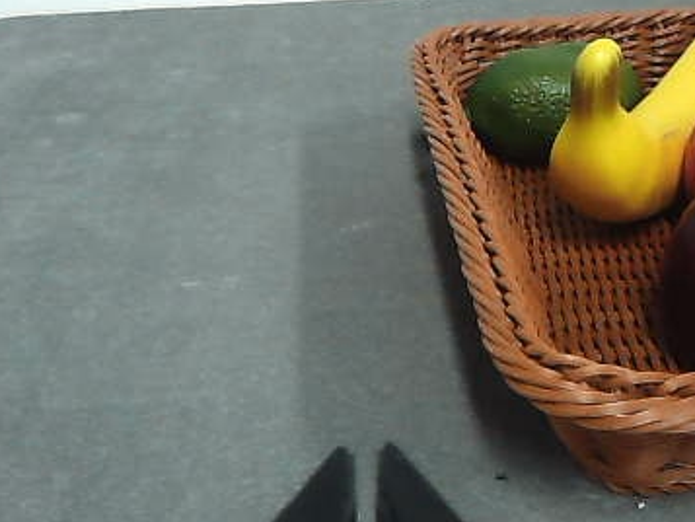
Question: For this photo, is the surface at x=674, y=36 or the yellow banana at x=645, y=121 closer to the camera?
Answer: The yellow banana at x=645, y=121.

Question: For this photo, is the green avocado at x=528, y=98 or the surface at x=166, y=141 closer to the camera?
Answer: The green avocado at x=528, y=98.

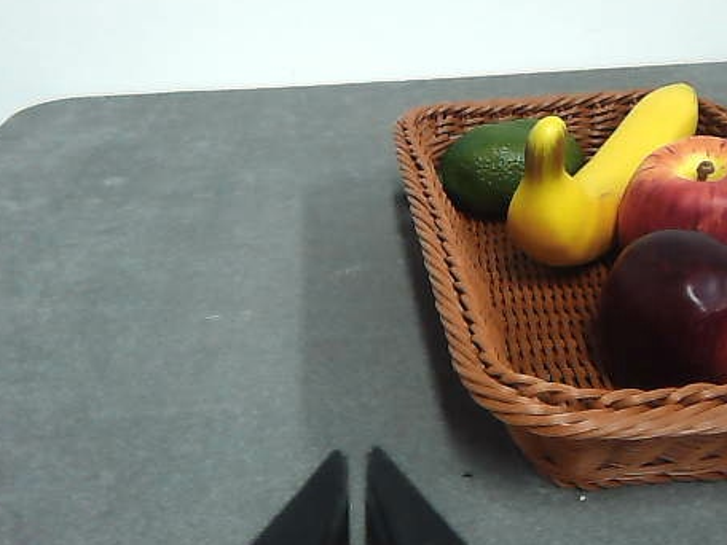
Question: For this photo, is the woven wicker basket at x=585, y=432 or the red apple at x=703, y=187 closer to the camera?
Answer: The woven wicker basket.

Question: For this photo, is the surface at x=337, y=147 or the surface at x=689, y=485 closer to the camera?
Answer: The surface at x=689, y=485.

